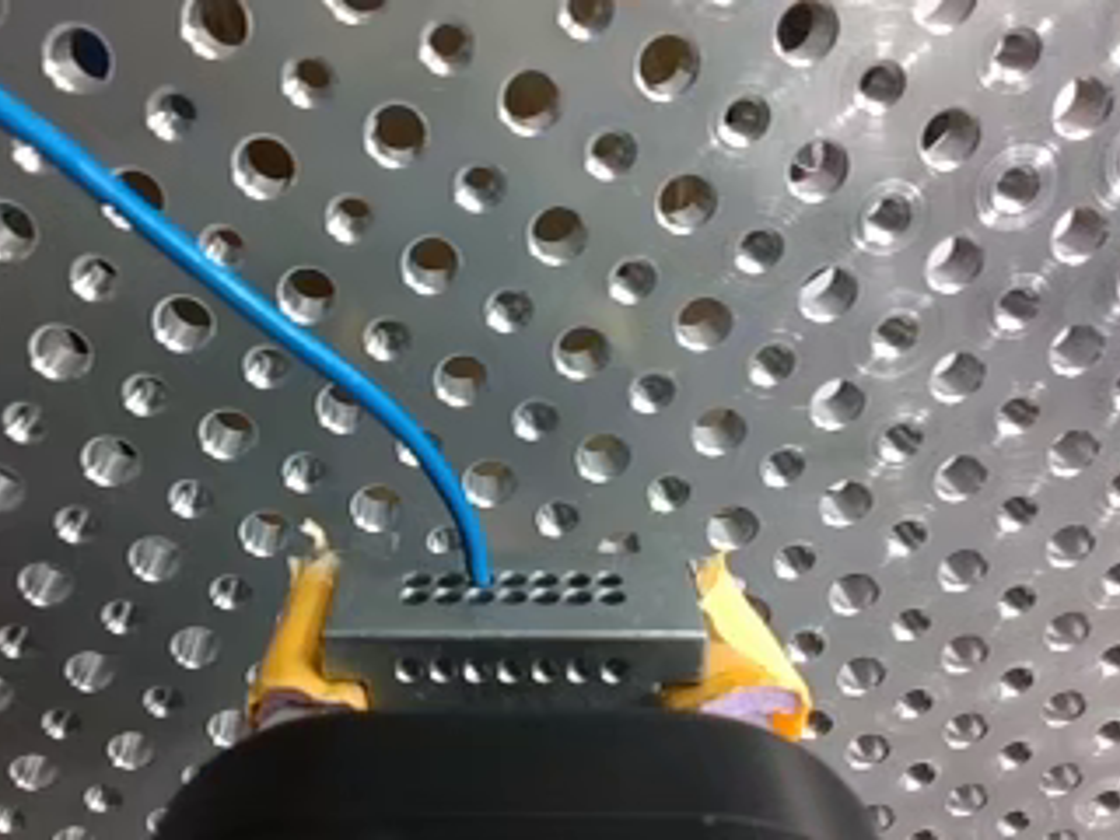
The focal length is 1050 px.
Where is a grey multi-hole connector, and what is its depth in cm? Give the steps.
Pixel: (551, 638)
Edge pixels: (327, 633), (705, 633)
Apparent span = 705 - 327 = 378 px
Physical span ≈ 4.0 cm
Depth = focal length · physical span / apparent span = 1050 · 4.0 / 378 = 11.1 cm
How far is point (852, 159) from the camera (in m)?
0.160
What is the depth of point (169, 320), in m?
0.168
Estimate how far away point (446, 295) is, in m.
0.166
